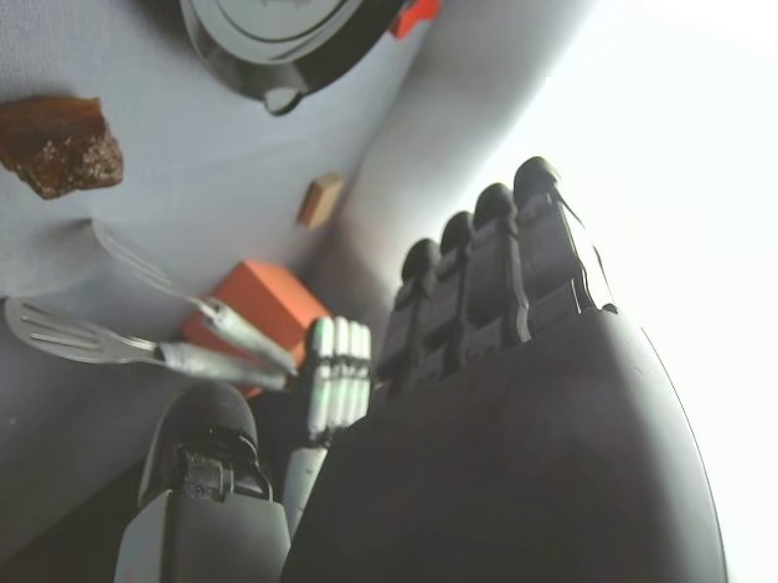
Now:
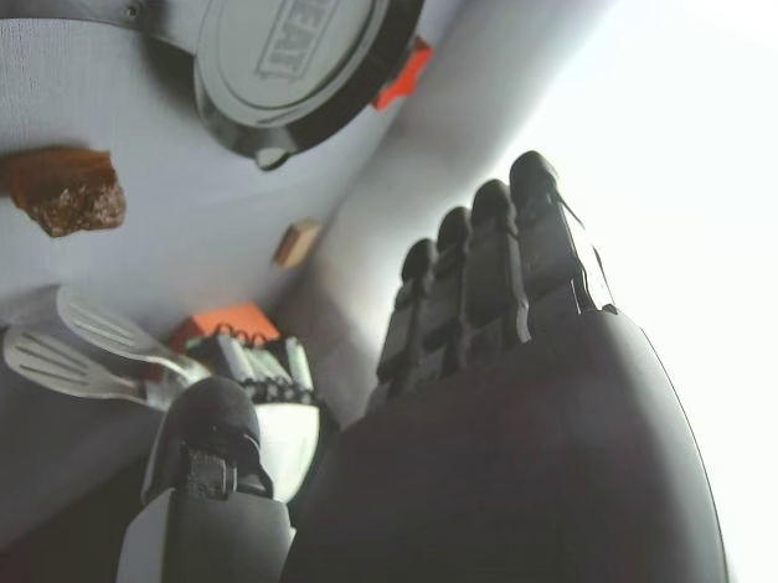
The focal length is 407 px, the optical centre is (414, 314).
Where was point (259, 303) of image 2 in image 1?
[290, 265]
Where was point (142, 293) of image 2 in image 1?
[164, 260]
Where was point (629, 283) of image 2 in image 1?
[691, 224]
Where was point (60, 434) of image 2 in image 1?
[104, 404]
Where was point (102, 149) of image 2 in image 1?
[90, 96]
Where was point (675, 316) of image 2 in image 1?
[744, 260]
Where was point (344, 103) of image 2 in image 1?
[359, 31]
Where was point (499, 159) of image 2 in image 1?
[539, 88]
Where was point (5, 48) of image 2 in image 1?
out of view
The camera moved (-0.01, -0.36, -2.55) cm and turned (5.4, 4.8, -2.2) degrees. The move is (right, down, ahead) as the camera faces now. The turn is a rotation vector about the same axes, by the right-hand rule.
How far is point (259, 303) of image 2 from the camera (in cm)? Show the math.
Match in image 1: (290, 265)
Lens distortion: small
Corrected for the turn = (290, 265) rotated by (-5.4, -4.8, 2.2) degrees = (254, 297)
Disparity in y = 297 - 303 = -6 px, too small to triangulate
Depth ≈ 54.7 cm
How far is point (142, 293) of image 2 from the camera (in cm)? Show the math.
Match in image 1: (164, 260)
Lens distortion: small
Corrected for the turn = (164, 260) rotated by (-5.4, -4.8, 2.2) degrees = (119, 286)
Disparity in x = 119 - 142 = -23 px
Pixels from centre = 119 - 414 = -295 px
Depth = (focal length × move right - pixels from centre × move ahead) / disparity = (407 × (-0.01) - (-295) × (-2.55)) / (-23) = (-4.07 - 752.25) / (-23) = -756.32 / (-23) = 32.9 cm
